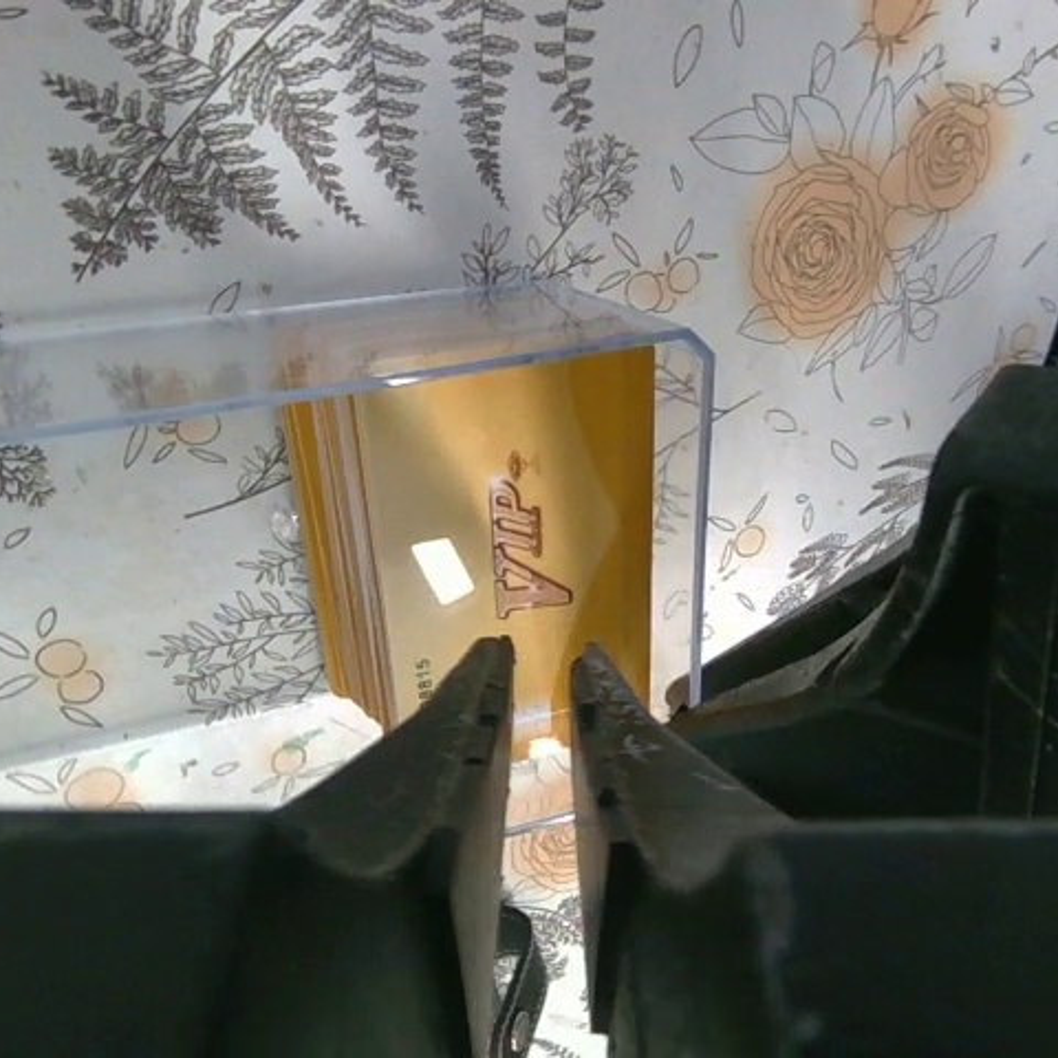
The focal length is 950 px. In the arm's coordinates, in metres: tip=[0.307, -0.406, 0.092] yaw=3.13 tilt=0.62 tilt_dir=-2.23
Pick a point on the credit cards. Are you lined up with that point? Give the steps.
Credit cards: at (494, 530)
Going straight down, the gripper lands at: (473, 581)
Offset right in the picture ≈ 0.005 m
Offset up in the picture ≈ 0.009 m
Picture right, in the arm's axes = (cos(yaw), sin(yaw)) = (cos(3.13), sin(3.13)) = (-1.000, 0.012)
Picture up, in the arm's axes = (-sin(yaw), cos(yaw)) = (-0.012, -1.000)
Move = offset right · picture right + offset up · picture up = 0.005 · (-1.000, 0.012) + 0.009 · (-0.012, -1.000) = (-0.005, -0.009) m
New position = tip + move = (0.307, -0.406) + (-0.005, -0.009) = (0.302, -0.415) m
Length of the move = √((-0.005)² + (-0.009)²) = 0.010 m
Lined up (within 0.02 m)? 0.010 < 0.02, so yes
